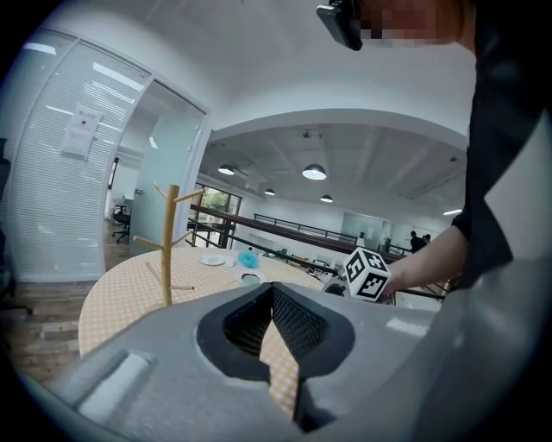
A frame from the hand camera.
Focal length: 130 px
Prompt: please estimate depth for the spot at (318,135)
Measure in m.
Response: 2.87 meters

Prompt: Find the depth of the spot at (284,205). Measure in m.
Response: 6.93 meters

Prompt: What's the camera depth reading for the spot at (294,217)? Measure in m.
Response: 6.70 meters

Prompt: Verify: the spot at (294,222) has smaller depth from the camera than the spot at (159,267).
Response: no

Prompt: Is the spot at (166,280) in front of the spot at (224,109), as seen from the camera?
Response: yes

